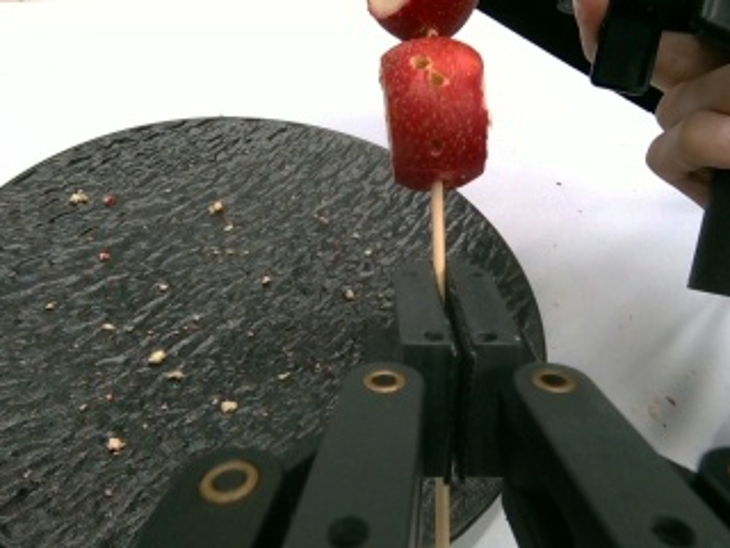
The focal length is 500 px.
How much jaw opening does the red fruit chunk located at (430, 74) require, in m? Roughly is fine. 0.02m
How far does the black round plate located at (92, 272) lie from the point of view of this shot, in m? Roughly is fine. 0.17m
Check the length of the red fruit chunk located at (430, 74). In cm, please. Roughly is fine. 3cm
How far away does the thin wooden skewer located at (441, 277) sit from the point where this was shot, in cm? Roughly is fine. 10cm
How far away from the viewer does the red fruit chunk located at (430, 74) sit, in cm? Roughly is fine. 9cm
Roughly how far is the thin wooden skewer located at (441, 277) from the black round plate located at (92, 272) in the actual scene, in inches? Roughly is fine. 5in
